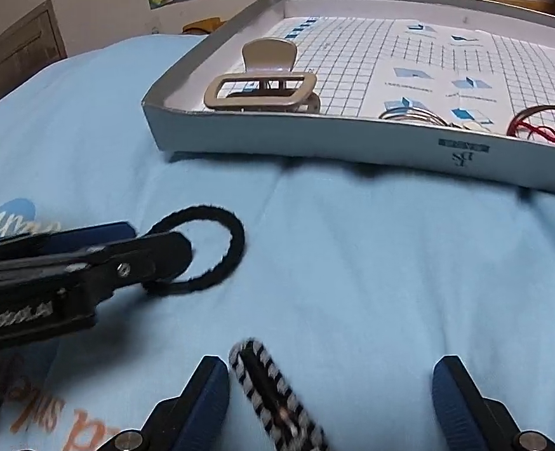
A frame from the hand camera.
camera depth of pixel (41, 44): 132.5 cm.
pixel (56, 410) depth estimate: 11.7 cm.
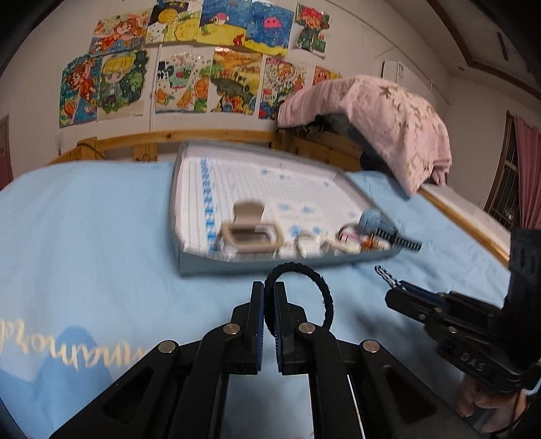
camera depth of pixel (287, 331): 7.8 cm.
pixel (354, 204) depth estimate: 41.1 cm.
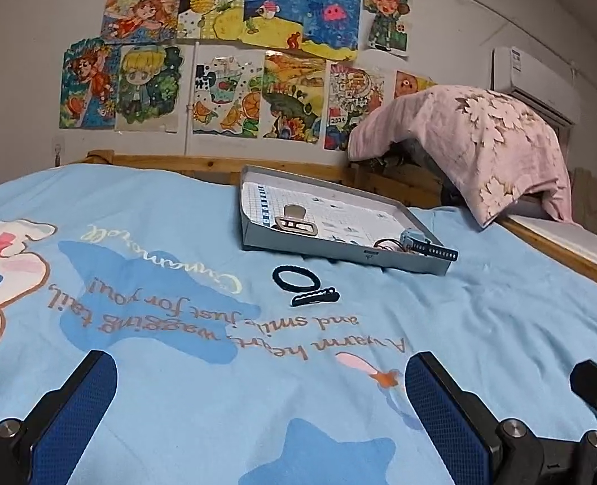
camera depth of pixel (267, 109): 132.5 cm.
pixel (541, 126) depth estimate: 80.0 cm.
